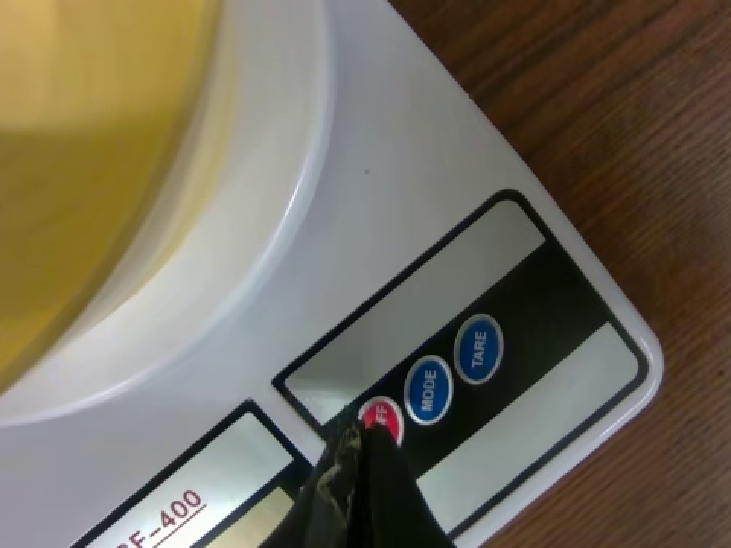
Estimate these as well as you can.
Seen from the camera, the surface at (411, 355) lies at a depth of eleven centimetres.
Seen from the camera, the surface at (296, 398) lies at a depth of eleven centimetres.
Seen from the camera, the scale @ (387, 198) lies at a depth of eleven centimetres.
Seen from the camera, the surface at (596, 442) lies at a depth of eleven centimetres.
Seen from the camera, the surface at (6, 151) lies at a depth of nine centimetres.
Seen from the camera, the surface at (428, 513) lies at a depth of six centimetres.
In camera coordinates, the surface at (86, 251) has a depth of nine centimetres.
